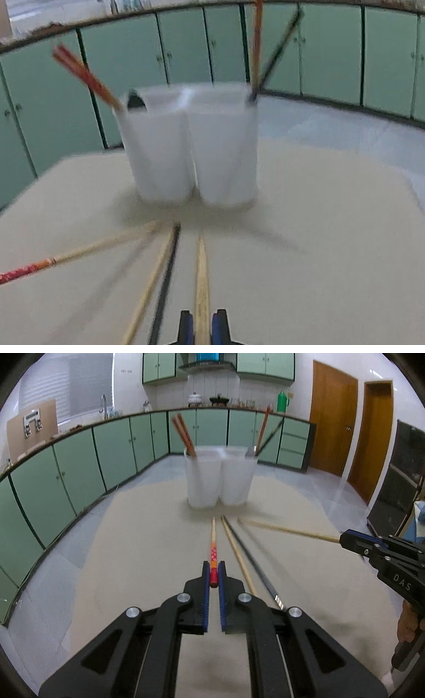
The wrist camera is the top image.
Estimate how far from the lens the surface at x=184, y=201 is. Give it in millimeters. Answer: It's 395 millimeters away.
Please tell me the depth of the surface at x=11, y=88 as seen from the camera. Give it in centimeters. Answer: The camera is 130.2 centimeters from the surface at x=11, y=88.
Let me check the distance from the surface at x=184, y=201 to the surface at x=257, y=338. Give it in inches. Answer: Roughly 8.1 inches.
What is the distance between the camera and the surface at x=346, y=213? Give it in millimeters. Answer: It's roughly 344 millimeters from the lens.
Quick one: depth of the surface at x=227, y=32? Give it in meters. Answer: The camera is 2.356 meters from the surface at x=227, y=32.
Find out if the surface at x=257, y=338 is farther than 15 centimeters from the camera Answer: Yes.
